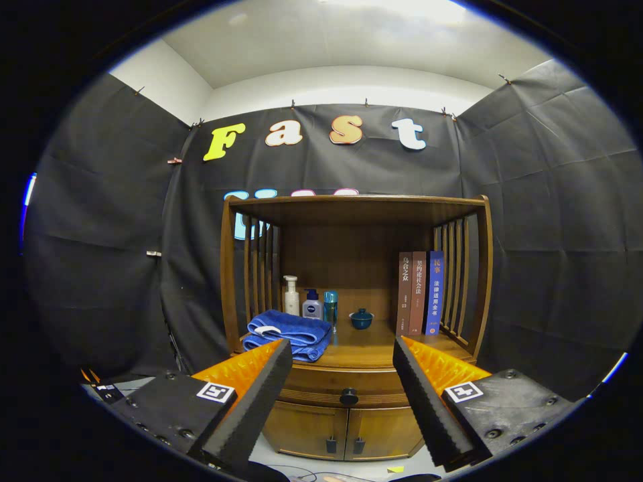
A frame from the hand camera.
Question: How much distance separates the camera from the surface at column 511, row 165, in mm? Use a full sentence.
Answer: From the lens, the surface at column 511, row 165 is about 753mm away.

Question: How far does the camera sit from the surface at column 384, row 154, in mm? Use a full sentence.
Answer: From the lens, the surface at column 384, row 154 is about 1163mm away.

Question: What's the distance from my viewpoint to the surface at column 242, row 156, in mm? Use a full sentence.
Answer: Judging by eye, the surface at column 242, row 156 is 1230mm from the camera.

